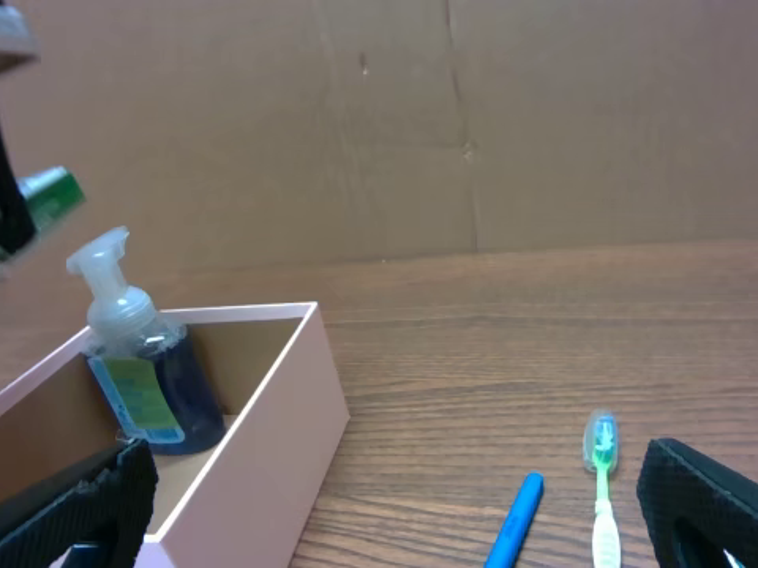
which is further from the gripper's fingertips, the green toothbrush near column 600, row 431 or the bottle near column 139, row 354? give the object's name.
bottle
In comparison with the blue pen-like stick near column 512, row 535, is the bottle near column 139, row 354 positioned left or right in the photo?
left
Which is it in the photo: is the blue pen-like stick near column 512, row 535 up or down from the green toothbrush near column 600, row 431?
down
